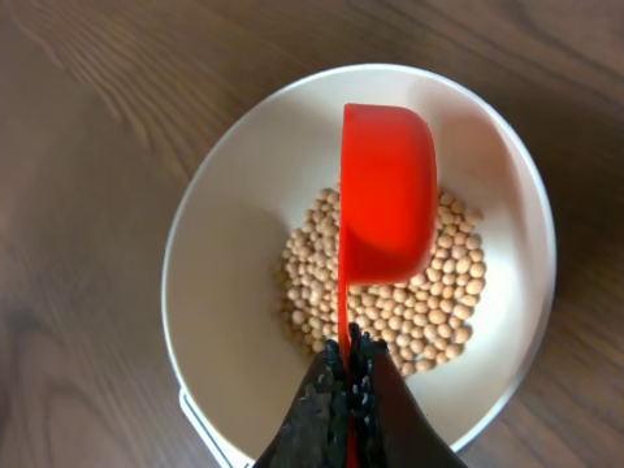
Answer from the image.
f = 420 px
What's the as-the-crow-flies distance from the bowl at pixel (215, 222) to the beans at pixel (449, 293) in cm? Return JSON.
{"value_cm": 12.2}
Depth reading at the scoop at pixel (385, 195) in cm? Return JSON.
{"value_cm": 10.3}
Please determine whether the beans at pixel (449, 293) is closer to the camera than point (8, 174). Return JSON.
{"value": true}
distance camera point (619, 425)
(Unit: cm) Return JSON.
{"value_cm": 18.5}
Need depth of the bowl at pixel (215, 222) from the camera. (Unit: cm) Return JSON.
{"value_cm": 22.2}
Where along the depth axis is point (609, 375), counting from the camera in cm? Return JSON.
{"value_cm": 19.2}
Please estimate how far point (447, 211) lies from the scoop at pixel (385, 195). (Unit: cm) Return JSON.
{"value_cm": 11.3}
